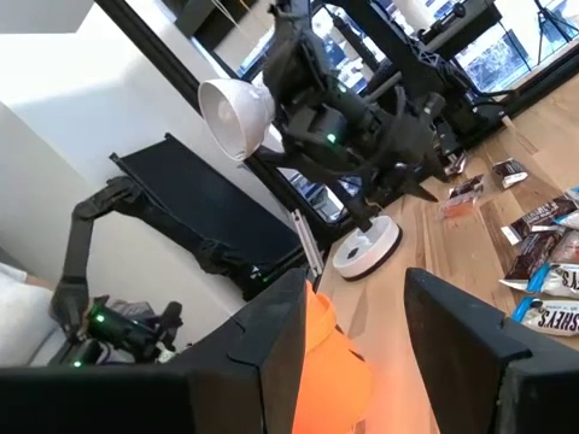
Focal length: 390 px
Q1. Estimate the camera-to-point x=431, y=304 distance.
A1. 3.3 inches

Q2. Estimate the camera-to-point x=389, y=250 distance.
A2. 24.5 inches

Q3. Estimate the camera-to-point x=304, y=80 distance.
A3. 17.4 inches

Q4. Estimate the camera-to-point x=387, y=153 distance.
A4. 18.2 inches

